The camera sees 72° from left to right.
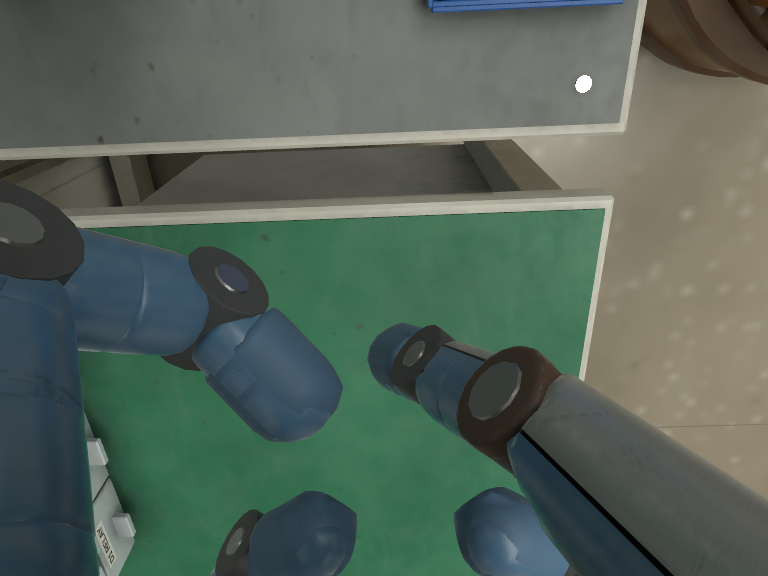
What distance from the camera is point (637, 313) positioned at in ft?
4.615

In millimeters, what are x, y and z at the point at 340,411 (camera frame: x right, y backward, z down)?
(-45, -542, 128)

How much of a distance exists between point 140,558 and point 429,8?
690 mm

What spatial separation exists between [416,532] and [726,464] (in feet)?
4.897

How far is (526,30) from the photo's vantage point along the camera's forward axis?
0.378 meters

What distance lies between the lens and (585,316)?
488mm

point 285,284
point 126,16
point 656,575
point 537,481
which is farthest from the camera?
point 285,284

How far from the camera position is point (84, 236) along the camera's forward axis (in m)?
0.088

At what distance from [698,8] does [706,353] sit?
0.979 meters

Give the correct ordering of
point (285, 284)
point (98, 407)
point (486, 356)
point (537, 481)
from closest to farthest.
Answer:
point (537, 481) → point (486, 356) → point (285, 284) → point (98, 407)

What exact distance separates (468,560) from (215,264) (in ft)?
0.317

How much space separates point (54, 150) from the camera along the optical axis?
422 mm

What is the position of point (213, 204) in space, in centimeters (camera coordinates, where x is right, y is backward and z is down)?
(-15.1, -46.4, -7.4)

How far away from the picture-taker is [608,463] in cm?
7.0

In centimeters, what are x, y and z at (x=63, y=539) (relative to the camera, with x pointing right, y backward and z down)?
(-3.3, -5.4, 2.6)

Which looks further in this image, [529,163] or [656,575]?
[529,163]

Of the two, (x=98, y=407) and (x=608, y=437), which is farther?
(x=98, y=407)

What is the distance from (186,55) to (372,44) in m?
0.138

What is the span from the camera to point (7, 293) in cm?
6.9

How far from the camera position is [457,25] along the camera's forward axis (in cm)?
37.7

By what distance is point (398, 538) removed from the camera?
2.071 ft

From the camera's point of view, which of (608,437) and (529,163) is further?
(529,163)

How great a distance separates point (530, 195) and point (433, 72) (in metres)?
0.133
